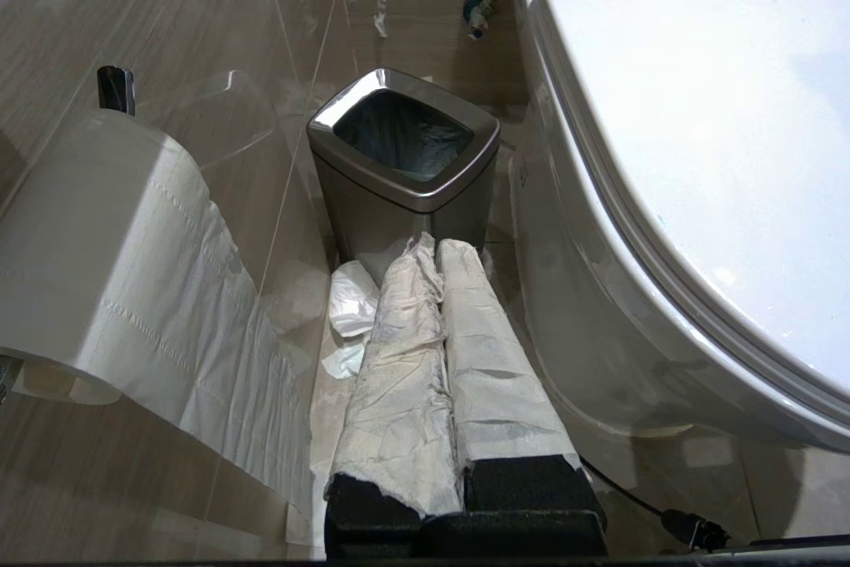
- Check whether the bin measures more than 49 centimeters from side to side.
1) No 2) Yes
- 1
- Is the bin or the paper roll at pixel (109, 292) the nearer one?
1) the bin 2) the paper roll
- 2
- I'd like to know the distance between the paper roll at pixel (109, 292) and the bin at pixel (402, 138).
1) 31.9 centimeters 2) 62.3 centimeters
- 2
